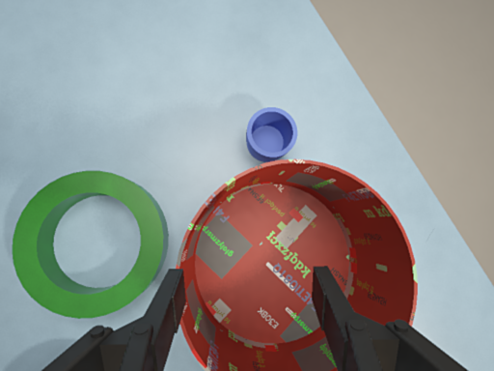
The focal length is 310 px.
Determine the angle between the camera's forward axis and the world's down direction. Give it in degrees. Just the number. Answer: 8
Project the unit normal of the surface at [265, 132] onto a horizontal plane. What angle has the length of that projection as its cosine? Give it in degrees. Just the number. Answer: 90
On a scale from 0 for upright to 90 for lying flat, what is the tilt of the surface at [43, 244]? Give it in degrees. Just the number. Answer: 0
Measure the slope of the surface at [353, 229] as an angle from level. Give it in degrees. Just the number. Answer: 89
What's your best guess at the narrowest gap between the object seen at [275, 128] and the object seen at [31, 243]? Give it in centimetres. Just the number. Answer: 8.9
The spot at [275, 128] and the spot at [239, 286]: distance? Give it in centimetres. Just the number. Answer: 14.0
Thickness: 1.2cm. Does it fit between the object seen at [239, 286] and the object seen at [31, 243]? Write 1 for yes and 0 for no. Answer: 1
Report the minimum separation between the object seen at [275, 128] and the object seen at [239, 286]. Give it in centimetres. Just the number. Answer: 1.5
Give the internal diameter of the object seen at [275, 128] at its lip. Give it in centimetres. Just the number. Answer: 3.4
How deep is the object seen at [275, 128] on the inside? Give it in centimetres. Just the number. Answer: 3.1
